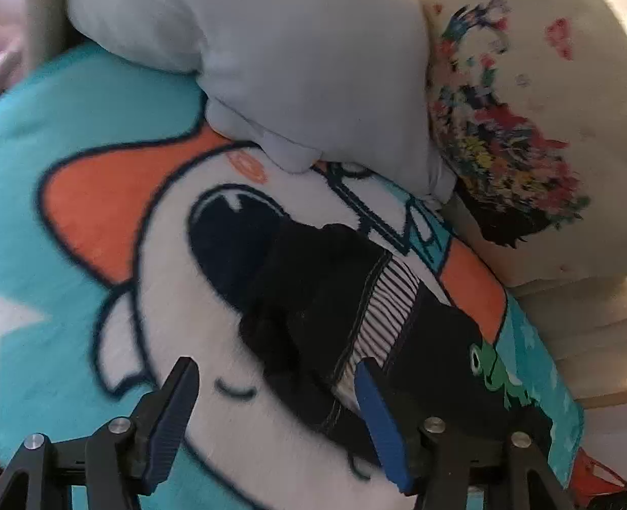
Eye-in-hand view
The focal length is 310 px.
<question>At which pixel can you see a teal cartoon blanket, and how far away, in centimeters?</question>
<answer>(26, 204), 13.7 centimetres</answer>
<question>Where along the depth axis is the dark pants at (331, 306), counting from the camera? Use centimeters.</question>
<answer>20.0 centimetres</answer>
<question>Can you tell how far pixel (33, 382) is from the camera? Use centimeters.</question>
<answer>11.1 centimetres</answer>
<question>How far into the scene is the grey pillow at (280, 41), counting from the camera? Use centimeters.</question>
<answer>17.2 centimetres</answer>
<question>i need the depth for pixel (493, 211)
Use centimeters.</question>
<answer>26.2 centimetres</answer>
